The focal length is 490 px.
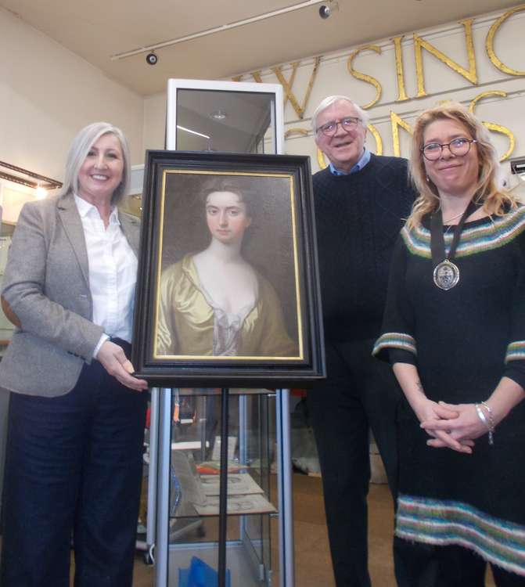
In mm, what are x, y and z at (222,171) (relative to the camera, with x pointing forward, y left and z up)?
(1145, 94, 287)

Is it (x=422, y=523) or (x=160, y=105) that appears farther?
(x=160, y=105)

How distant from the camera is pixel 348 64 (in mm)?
4270

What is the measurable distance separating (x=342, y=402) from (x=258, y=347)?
59 centimetres

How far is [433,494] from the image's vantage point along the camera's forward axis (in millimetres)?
1034

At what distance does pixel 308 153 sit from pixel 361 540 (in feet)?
11.5

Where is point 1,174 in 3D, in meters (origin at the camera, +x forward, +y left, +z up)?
(3.62, 1.94, 0.88)

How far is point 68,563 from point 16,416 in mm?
410

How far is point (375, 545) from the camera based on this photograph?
239cm

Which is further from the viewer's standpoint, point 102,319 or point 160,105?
point 160,105

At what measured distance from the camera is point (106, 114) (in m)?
4.60

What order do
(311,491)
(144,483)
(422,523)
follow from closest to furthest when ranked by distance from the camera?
1. (422,523)
2. (144,483)
3. (311,491)

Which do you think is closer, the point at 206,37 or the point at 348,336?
the point at 348,336

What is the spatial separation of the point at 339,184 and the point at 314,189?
0.09m

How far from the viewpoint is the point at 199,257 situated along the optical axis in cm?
107

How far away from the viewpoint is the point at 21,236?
4.14ft

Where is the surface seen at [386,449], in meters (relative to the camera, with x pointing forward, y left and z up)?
(1.40, -0.36, -0.45)

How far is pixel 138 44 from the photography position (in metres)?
4.17

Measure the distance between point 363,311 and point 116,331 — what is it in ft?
2.32

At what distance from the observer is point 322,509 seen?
3.00 m

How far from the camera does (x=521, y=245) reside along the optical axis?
101cm

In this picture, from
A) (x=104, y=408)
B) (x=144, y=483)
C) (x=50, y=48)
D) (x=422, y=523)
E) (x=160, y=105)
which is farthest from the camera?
(x=160, y=105)

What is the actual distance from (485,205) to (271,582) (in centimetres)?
134
